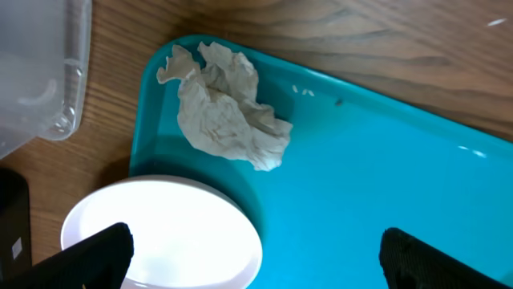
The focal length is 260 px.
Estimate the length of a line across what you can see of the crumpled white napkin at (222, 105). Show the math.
True size ≈ 10.6 cm
Opposite edges: (184, 47), (264, 170)
Size in pixels = √((264 − 184)² + (170 − 47)²) = 147 px
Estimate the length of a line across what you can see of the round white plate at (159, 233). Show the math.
True size ≈ 17.3 cm
Opposite edges: (61, 232), (256, 232)
Size in pixels = 256 − 61 = 195 px
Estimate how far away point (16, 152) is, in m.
0.247
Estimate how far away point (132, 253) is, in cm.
9.9
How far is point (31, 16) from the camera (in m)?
0.189
